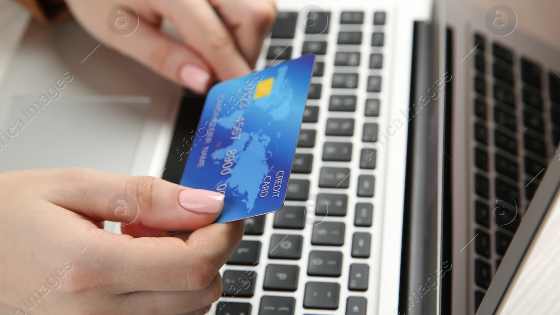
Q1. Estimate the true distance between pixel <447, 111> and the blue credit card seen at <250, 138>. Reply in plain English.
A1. Close to 10.3 centimeters.

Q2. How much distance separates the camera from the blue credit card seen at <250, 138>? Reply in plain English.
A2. Looks like 34.6 centimeters.

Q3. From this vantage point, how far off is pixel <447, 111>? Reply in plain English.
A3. About 38.3 centimeters from the camera.

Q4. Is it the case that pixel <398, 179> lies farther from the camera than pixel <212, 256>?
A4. Yes

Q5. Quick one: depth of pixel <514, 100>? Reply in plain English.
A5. The depth is 37.3 centimeters.

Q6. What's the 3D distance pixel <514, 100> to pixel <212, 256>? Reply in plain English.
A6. That's roughly 16.6 centimeters.

